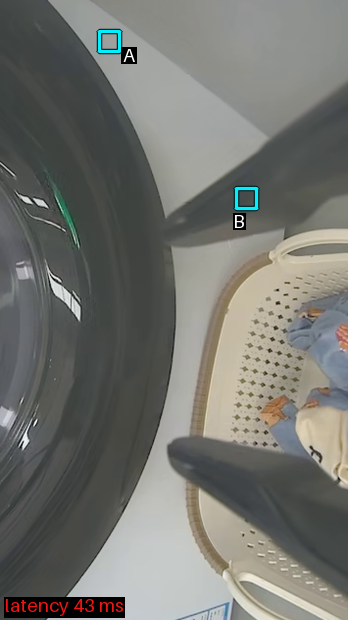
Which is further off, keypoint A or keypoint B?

Keypoint A is further.

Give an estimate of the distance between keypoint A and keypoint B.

It's about 37.0 cm.

